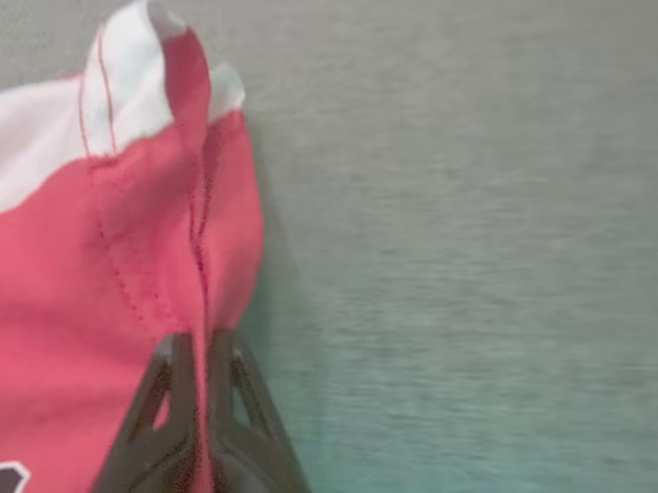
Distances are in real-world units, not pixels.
As the crow flies, pixel [637, 57] to pixel [533, 359] is 9.3 cm.
The camera's distance to pixel [483, 233] comes out to 14.3 cm.
In this image, the depth of pixel [637, 57] is roughly 17.7 cm.
